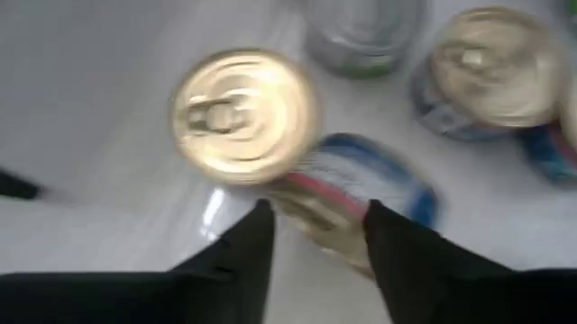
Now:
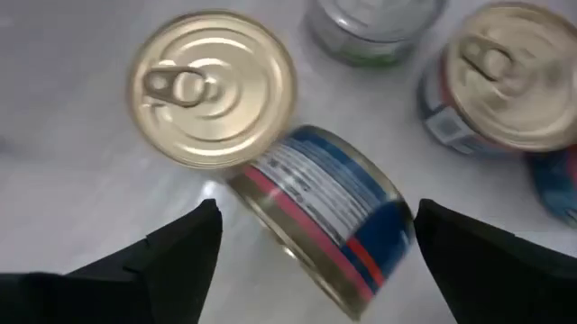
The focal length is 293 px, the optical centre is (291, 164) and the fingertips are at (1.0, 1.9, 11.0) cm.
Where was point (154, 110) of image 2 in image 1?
[195, 140]
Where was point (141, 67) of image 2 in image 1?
[179, 105]
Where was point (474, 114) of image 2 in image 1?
[468, 105]
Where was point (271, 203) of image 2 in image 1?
[324, 197]
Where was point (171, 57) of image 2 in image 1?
[202, 92]
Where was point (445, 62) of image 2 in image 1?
[433, 66]
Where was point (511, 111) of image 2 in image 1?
[496, 97]
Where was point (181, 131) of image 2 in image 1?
[222, 155]
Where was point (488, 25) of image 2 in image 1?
[466, 29]
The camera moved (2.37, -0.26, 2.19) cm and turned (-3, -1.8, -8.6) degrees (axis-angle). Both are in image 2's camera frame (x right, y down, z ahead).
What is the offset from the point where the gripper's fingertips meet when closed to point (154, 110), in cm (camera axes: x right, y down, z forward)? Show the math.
In image 1: (195, 140)
Lens distortion: small
Corrected for the turn = (195, 140) rotated by (3, 1.8, 8.6) degrees = (210, 111)
Disparity in x = 210 - 154 = 56 px
Pixels from centre = 210 - 291 = -81 px
Depth = (focal length * move right - pixels from centre * move ahead) / disparity = (293 * 2.37 - (-81) * 2.19) / 56 = (694.41 - (-177.39)) / 56 = 871.8 / 56 = 15.6 cm
Right of the camera = (x - centre x) * depth / focal length = (154 - 291) * 15.6 / 293 = -7.3 cm
Down from the camera = (y - centre y) * depth / focal length = (110 - 164) * 15.6 / 293 = -2.9 cm
Offset = (right, down, depth) - fingertips = (-7.3, -2.9, 15.6) - (1.0, 1.9, 11.0) = (-8.3, -4.8, 4.6) cm
Would the fingertips close on that exact spot? no
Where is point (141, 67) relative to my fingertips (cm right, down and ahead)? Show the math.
In image 1: (179, 105)
Lens distortion: small
Corrected for the turn = (179, 105) rotated by (3, 1.8, 8.6) degrees = (199, 74)
Disparity in x = 199 - 141 = 58 px
Pixels from centre = 199 - 291 = -92 px
Depth = (focal length * move right - pixels from centre * move ahead) / disparity = (293 * 2.37 - (-92) * 2.19) / 58 = (694.41 - (-201.48)) / 58 = 895.89 / 58 = 15.4 cm
Right of the camera = (x - centre x) * depth / focal length = (141 - 291) * 15.4 / 293 = -7.9 cm
Down from the camera = (y - centre y) * depth / focal length = (67 - 164) * 15.4 / 293 = -5.1 cm
Offset = (right, down, depth) - fingertips = (-7.9, -5.1, 15.4) - (1.0, 1.9, 11.0) = (-8.9, -7.0, 4.4) cm
Would the fingertips close on that exact spot? no
